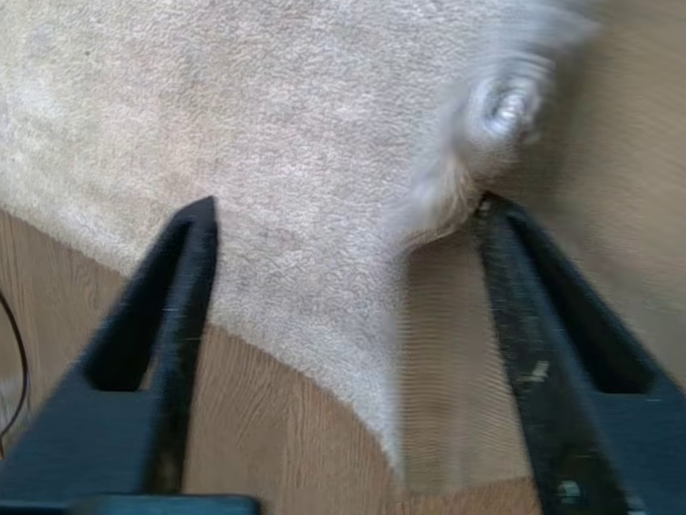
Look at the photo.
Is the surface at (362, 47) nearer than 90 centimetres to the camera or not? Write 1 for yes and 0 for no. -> 1
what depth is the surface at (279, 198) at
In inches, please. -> Its depth is about 16.8 inches.
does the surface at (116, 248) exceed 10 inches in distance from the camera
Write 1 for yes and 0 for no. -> 1
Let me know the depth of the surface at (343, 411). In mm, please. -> Around 479 millimetres.
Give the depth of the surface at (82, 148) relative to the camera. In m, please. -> It's 0.529 metres away.
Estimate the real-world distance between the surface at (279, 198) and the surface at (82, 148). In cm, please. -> Roughly 22.9 centimetres.
